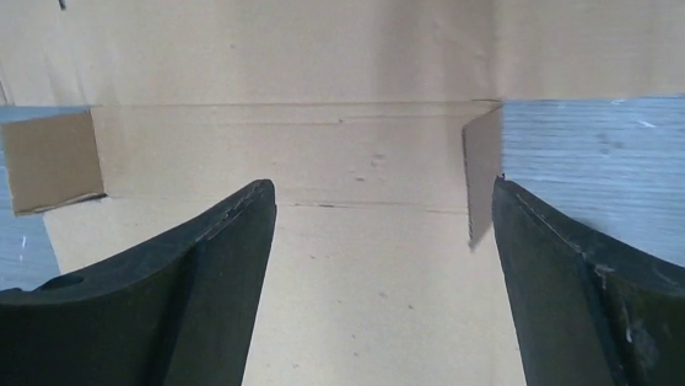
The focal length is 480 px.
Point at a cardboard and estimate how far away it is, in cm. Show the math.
Location: (53, 164)
Endpoints: (44, 118), (59, 205)
Apparent span = sqrt((59 - 44)^2 + (205 - 118)^2) = 88 px
Actual span: about 5.4 cm
Distance = focal length * actual span / apparent span = 480 * 5.4 / 88 = 29.5 cm
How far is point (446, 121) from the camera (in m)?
0.253
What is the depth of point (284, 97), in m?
0.271
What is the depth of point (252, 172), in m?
0.291
